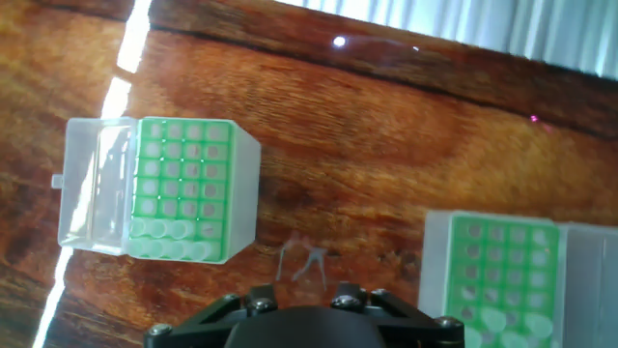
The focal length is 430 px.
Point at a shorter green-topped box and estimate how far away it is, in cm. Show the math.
Pixel: (170, 206)
Opposite edges: (155, 258), (164, 118)
Span in the image = sqrt((164 - 155)^2 + (258 - 118)^2) = 140 px
True span: about 12.1 cm
Distance from the camera = focal length * true span / span in the image = 430 * 12.1 / 140 = 37.2 cm
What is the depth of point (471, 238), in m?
0.36
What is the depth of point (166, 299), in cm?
51.2
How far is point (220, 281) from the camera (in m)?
0.51
